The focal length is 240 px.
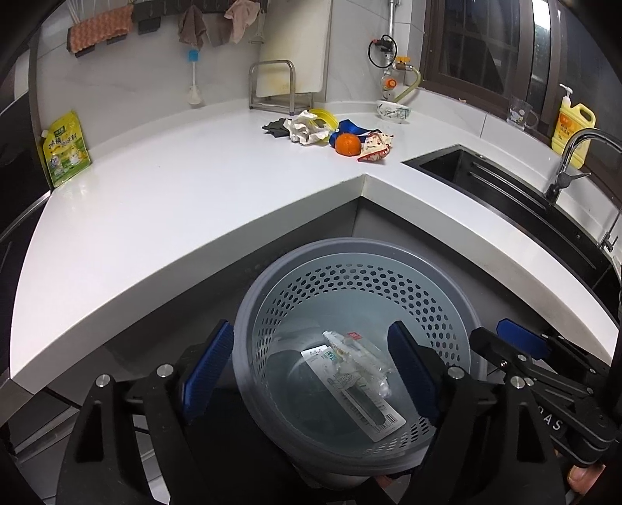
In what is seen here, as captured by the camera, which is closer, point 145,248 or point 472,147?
point 145,248

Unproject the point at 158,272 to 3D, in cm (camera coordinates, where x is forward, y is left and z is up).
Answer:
(15.8, 12.0, -0.9)

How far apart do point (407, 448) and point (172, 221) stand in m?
0.305

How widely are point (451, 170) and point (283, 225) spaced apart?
54.6cm

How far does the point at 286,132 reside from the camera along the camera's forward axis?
39.7cm

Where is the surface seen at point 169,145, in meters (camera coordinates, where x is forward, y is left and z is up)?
(0.393, 0.297, 0.242)

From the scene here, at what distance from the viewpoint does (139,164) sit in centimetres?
32.4

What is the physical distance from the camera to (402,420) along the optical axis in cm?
24.4

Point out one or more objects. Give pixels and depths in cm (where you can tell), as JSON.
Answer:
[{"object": "counter", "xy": [194, 202], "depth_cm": 22.6}, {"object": "clear wrapper", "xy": [350, 365]}, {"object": "bin", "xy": [257, 310], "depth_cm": 22.9}, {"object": "snack bag", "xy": [375, 145], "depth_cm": 31.9}]

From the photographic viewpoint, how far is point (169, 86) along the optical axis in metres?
0.441

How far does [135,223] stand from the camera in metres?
0.199

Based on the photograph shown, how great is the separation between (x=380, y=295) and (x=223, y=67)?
75.8 cm

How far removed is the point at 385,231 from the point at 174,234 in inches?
11.12

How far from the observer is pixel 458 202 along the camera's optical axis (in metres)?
0.267

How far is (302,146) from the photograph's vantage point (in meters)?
0.365

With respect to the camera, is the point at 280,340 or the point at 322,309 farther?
the point at 322,309

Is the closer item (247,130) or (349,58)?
(247,130)

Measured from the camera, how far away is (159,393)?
5.7 cm
